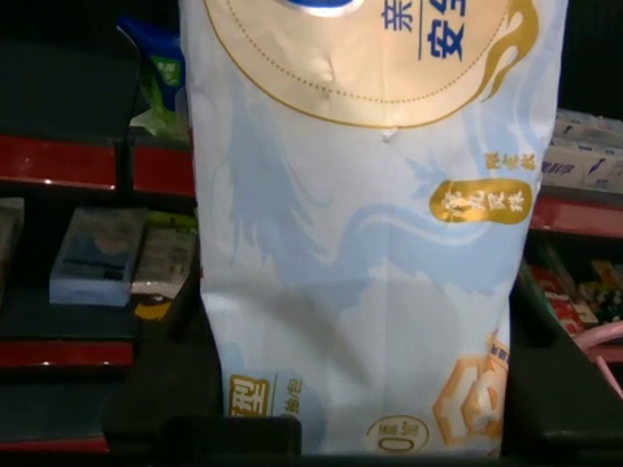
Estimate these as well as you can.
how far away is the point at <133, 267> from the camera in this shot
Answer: approx. 721 mm
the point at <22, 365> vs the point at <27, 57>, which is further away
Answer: the point at <22, 365>
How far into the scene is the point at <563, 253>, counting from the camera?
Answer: approx. 1045 mm
